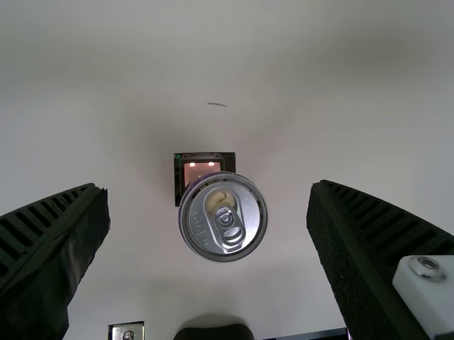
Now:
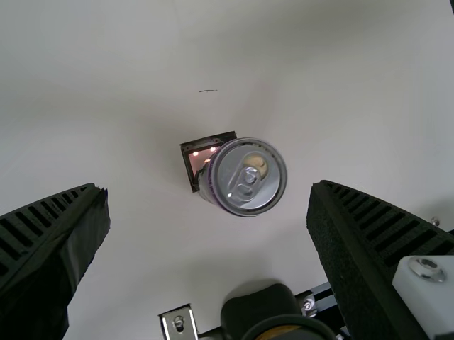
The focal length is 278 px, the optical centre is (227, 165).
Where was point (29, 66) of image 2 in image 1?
[42, 39]
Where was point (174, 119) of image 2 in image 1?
[175, 126]
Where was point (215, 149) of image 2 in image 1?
[212, 166]
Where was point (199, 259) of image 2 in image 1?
[165, 277]
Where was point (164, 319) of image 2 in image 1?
[113, 330]
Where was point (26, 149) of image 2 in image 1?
[17, 122]
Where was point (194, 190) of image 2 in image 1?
[177, 204]
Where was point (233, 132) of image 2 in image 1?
[233, 154]
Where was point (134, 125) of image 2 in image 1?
[133, 122]
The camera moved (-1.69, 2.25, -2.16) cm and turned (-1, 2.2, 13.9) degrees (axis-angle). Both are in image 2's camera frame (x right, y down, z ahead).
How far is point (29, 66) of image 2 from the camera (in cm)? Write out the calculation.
Match in image 1: (42, 39)
Lens distortion: small
Without the rotation = (42, 39) rotated by (1, -2.2, -13.9) degrees = (-2, 81)
Disparity in x = -2 - 29 = -31 px
Pixels from centre = -2 - 227 = -229 px
Depth = (focal length × move right - pixels from centre × move ahead) / disparity = (278 × (-1.69) - (-229) × (-2.16)) / (-31) = (-469.82 - 494.64) / (-31) = -964.46 / (-31) = 31.1 cm
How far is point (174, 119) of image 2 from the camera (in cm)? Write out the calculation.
Match in image 1: (175, 126)
Lens distortion: small
Without the rotation = (175, 126) rotated by (1, -2.2, -13.9) degrees = (155, 136)
Disparity in x = 155 - 174 = -19 px
Pixels from centre = 155 - 227 = -72 px
Depth = (focal length × move right - pixels from centre × move ahead) / disparity = (278 × (-1.69) - (-72) × (-2.16)) / (-19) = (-469.82 - 155.52) / (-19) = -625.34 / (-19) = 32.9 cm
